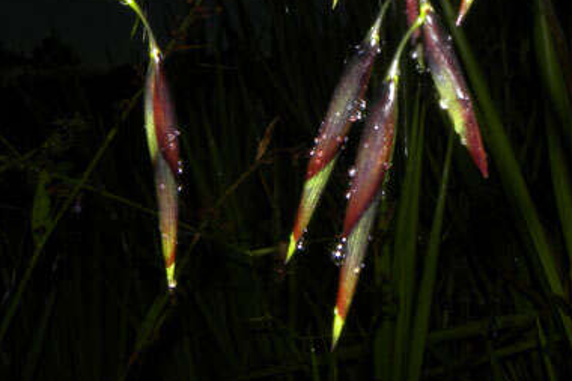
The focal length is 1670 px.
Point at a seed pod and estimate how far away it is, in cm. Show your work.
Location: (366, 193)
Endpoints: (333, 341), (393, 76)
Size in pixels = √((393 − 333)² + (341 − 76)²) = 272 px
Real size ≈ 2.4 cm
Distance = focal length × real size / size in pixels = 1670 × 2.4 / 272 = 14.7 cm
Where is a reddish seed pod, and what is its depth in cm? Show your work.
Location: (333, 133)
Endpoints: (288, 256), (372, 33)
Size in pixels = √((372 − 288)² + (256 − 33)²) = 238 px
Real size ≈ 2.2 cm
Distance = focal length × real size / size in pixels = 1670 × 2.2 / 238 = 15.4 cm
